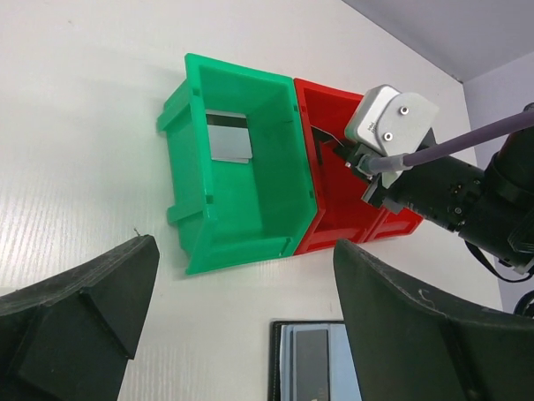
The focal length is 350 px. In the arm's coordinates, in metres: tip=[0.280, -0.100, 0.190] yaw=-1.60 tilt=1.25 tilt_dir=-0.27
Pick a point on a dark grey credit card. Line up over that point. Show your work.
Dark grey credit card: at (311, 365)
Going straight down, the gripper lands at: (126, 271)
Error right in the picture ≈ 0.202 m
Error up in the picture ≈ -0.088 m
Picture right, in the arm's axes = (cos(yaw), sin(yaw)) = (cos(-1.60), sin(-1.60)) = (-0.029, -1.000)
Picture up, in the arm's axes = (-sin(yaw), cos(yaw)) = (1.000, -0.029)
Move = error right * picture right + error up * picture up = 0.202 * (-0.029, -1.000) + (-0.088) * (1.000, -0.029) = (-0.094, -0.199) m
Goal = tip + move = (0.280, -0.100) + (-0.094, -0.199) = (0.186, -0.299) m
Distance to move = sqrt((-0.094)^2 + (-0.199)^2) = 0.220 m
Lined up to begin with (within 0.02 m)? 0.220 >= 0.02, so no
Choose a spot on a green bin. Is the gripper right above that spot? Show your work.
Green bin: at (238, 214)
Going straight down, the gripper lands at: (126, 271)
Error right in the picture ≈ 0.108 m
Error up in the picture ≈ 0.066 m
Picture right, in the arm's axes = (cos(yaw), sin(yaw)) = (cos(-1.60), sin(-1.60)) = (-0.029, -1.000)
Picture up, in the arm's axes = (-sin(yaw), cos(yaw)) = (1.000, -0.029)
Move = error right * picture right + error up * picture up = 0.108 * (-0.029, -1.000) + 0.066 * (1.000, -0.029) = (0.063, -0.110) m
Goal = tip + move = (0.280, -0.100) + (0.063, -0.110) = (0.343, -0.210) m
Distance to move = sqrt(0.063^2 + (-0.110)^2) = 0.127 m
Lined up (within 0.02 m)? 0.127 >= 0.02, so no
